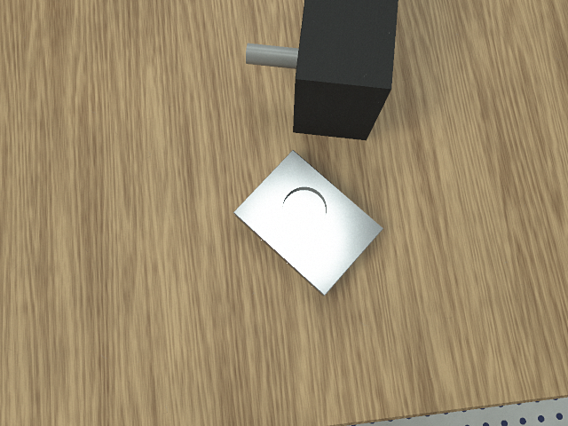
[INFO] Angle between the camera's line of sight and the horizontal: 79°
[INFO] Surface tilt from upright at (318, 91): 0°
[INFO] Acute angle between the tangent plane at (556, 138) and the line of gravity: 90°
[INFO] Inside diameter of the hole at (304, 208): 2.9 centimeters
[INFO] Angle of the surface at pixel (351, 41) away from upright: 90°
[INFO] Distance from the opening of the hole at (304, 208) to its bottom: 0.9 centimeters
